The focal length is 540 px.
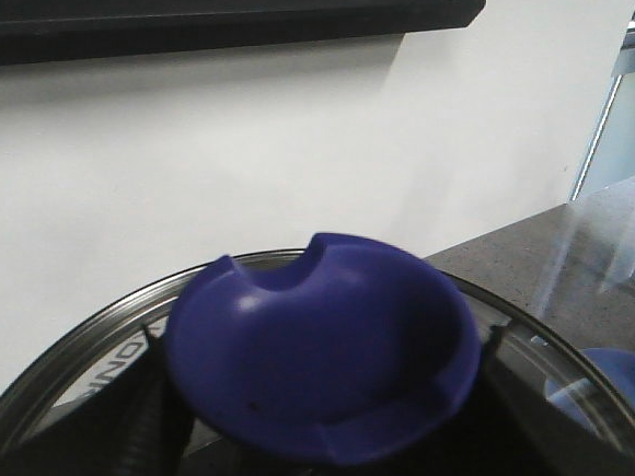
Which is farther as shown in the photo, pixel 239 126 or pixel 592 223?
pixel 592 223

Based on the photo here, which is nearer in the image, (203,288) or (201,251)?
(203,288)

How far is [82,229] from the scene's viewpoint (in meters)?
0.389

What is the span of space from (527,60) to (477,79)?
8.0 centimetres

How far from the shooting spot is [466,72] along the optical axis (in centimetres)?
54.5

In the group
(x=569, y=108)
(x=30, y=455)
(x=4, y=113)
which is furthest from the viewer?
(x=569, y=108)

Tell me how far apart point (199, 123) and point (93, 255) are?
0.126m

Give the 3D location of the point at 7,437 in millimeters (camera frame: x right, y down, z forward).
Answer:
(-39, 25, 71)

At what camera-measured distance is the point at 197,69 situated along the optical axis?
373 millimetres

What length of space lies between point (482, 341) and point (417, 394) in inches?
0.82

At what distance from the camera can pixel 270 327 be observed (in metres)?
0.103

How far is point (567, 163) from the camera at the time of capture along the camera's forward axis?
2.576 feet

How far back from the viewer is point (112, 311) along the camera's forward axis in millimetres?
186

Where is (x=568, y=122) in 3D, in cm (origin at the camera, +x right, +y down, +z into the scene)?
(34.0, -15.7, 72.6)

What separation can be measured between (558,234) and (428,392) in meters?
0.729

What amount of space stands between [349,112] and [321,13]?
0.152 meters

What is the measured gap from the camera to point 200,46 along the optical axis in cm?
30.4

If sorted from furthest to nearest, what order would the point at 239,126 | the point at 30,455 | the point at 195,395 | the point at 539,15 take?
the point at 539,15
the point at 239,126
the point at 195,395
the point at 30,455

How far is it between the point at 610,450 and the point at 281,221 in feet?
1.428

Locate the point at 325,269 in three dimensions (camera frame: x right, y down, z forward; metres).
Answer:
(0.002, 0.006, 0.109)

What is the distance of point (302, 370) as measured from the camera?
0.326 feet

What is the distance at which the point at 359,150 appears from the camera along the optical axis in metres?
0.512

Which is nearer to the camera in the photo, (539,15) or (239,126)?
(239,126)
